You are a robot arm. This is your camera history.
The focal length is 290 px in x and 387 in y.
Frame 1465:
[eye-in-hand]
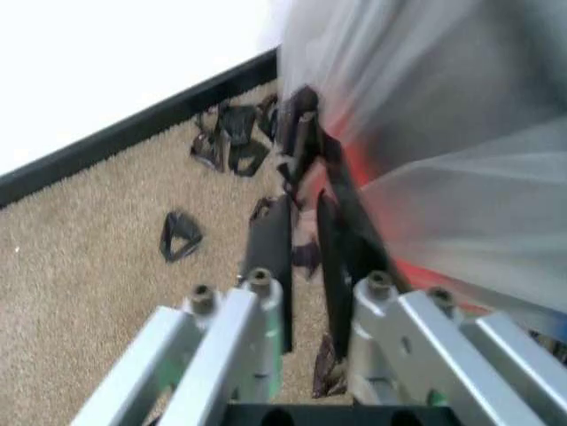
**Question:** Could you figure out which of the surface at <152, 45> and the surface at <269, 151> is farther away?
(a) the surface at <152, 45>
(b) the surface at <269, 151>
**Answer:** b

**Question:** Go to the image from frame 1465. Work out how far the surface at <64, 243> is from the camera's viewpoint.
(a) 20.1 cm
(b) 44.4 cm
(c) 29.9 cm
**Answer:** b

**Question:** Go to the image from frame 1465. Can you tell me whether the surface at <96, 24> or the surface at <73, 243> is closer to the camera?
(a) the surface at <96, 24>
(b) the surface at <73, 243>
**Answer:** a

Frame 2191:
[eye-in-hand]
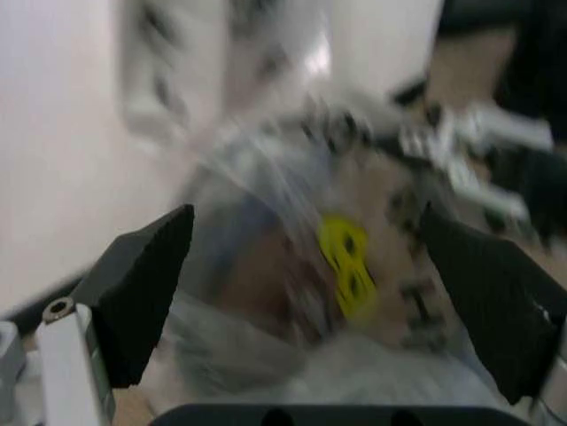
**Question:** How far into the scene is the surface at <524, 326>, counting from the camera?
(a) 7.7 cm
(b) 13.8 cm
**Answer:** a

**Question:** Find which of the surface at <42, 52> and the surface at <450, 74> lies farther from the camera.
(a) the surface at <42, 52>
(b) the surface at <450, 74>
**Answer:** b

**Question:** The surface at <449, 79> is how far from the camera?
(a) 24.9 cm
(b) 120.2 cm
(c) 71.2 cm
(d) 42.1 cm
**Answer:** c

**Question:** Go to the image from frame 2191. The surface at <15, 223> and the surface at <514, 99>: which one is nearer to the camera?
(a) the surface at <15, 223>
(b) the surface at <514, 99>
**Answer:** a

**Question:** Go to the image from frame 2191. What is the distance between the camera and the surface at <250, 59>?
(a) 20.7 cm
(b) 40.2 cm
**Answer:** b

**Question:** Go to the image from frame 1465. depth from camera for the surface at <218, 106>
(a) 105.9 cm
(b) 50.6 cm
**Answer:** b

